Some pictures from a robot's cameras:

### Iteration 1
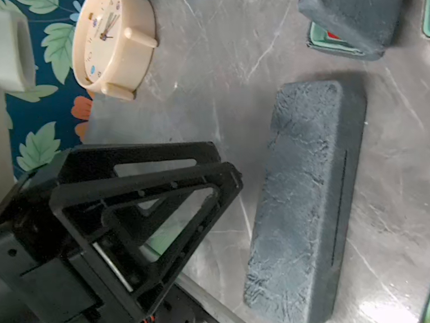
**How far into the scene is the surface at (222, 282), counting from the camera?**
I'd estimate 35.8 centimetres.

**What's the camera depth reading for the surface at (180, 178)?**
Depth: 22.7 centimetres.

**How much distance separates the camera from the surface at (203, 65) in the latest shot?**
About 43.0 centimetres from the camera.


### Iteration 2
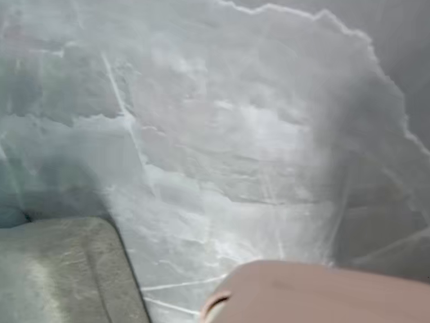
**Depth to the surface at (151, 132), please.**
Somewhere near 15.5 centimetres.

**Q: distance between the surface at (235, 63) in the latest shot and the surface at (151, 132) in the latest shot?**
That's roughly 4.6 centimetres.


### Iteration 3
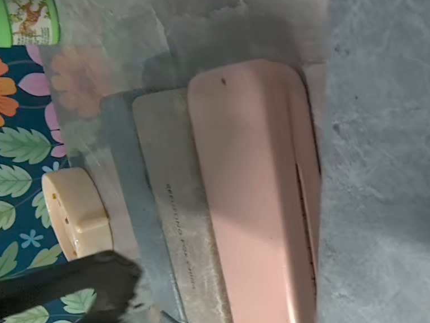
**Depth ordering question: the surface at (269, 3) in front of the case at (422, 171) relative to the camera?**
No

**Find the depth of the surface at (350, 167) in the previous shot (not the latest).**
The camera is 10.4 centimetres from the surface at (350, 167) in the previous shot (not the latest).

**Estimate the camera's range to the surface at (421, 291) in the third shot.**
Looks like 10.2 centimetres.

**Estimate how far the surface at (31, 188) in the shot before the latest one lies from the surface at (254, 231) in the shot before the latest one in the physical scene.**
Roughly 12.9 centimetres in a straight line.

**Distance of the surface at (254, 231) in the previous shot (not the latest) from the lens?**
I'd say 13.4 centimetres.

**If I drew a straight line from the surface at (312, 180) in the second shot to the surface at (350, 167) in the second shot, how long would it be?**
1.4 centimetres or so.

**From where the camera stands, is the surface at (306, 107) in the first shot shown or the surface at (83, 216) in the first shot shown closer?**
the surface at (83, 216) in the first shot shown

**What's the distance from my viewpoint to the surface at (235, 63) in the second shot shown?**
Roughly 12.3 centimetres.

